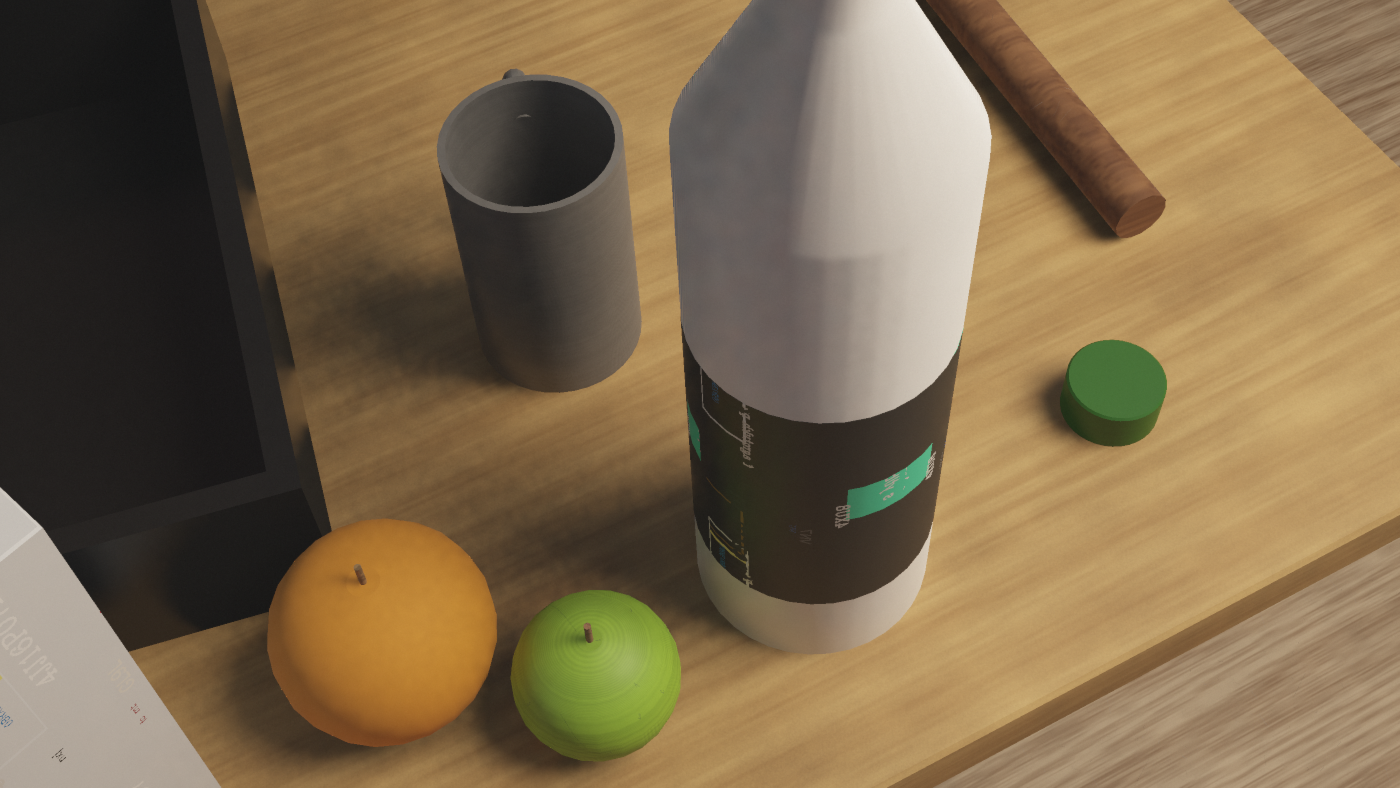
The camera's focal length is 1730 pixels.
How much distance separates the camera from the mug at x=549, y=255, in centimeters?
63.8 centimetres.

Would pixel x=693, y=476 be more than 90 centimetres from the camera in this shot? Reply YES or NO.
NO.

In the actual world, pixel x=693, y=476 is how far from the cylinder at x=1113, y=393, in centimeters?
18.3 centimetres.

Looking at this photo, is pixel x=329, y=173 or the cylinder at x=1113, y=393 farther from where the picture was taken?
Pixel x=329, y=173.

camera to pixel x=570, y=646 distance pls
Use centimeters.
58.5 centimetres.

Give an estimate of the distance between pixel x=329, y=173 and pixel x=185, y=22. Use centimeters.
9.1 centimetres.

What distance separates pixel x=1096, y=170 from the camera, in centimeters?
74.0 centimetres.

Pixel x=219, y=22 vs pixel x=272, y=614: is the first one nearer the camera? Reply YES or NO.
NO.

